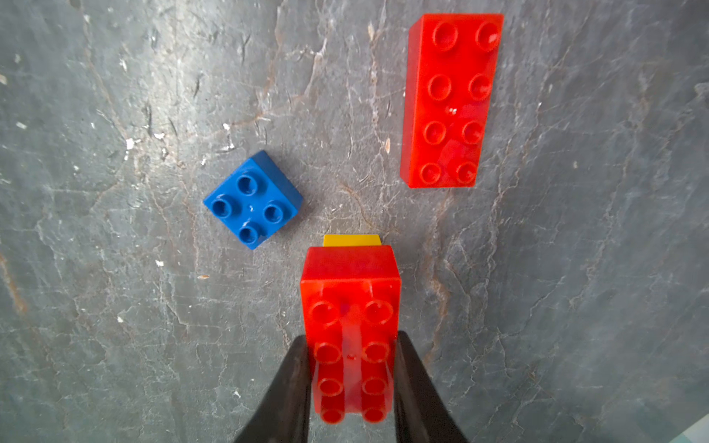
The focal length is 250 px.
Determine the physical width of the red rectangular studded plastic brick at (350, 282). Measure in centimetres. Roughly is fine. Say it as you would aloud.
Three centimetres.
